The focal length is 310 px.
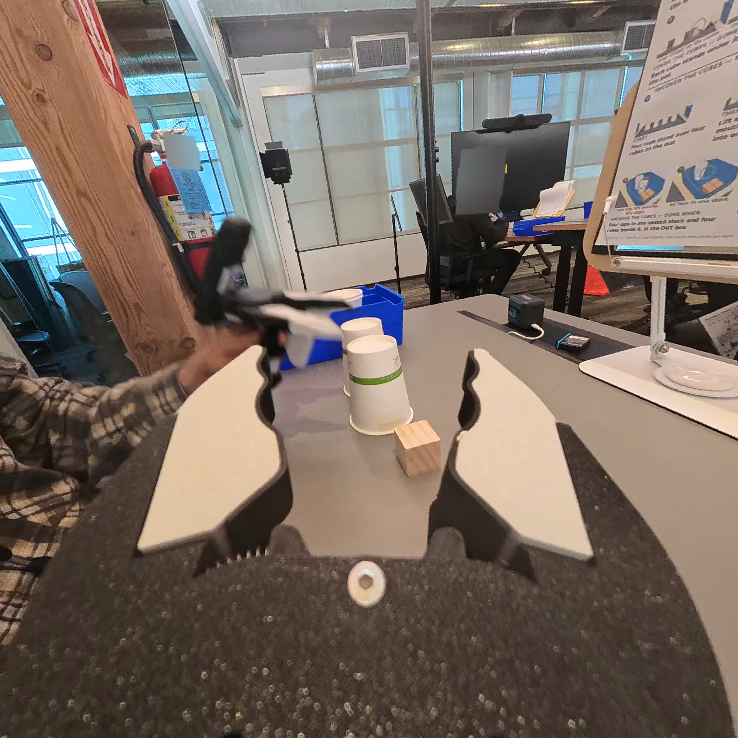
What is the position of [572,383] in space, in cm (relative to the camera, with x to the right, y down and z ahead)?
(29.6, 2.1, 45.0)

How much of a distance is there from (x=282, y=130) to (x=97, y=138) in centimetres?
482.8

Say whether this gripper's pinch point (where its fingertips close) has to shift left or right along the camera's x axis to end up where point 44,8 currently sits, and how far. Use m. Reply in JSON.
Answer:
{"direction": "left", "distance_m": 0.585}

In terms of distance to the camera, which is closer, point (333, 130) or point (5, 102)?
point (5, 102)

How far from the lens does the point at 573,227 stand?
186.8cm

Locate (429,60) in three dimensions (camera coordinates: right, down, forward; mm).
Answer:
(227, -1156, 1162)

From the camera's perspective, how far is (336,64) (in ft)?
12.028

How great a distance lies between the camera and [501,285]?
8.987 feet

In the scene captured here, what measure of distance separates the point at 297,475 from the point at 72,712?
32.8 cm

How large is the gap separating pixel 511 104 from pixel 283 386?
6.416 metres

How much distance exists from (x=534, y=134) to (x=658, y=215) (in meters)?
4.885

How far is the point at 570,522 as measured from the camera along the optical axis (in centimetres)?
6.2

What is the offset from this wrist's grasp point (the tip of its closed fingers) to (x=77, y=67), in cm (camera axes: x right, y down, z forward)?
(-55.9, -57.0, 45.0)

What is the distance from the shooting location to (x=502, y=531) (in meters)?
0.061

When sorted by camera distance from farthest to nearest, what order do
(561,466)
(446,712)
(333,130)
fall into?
(333,130) > (561,466) > (446,712)

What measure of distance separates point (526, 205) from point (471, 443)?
5269 mm

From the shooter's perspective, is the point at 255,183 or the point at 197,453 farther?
the point at 255,183

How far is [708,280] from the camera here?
0.338 metres

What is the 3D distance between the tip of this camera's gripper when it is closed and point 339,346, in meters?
0.499

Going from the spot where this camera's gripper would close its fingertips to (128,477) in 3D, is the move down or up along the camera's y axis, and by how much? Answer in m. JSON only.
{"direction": "down", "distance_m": 0.034}

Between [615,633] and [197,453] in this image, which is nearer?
[615,633]

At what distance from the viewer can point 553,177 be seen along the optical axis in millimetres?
4227

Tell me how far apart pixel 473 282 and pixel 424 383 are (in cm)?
248.4

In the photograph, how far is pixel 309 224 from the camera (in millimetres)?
4942

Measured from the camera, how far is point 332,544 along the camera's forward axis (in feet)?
0.881

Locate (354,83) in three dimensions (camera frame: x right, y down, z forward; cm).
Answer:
(-20.8, -401.8, 435.9)

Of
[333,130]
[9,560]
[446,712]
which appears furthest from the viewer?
[333,130]
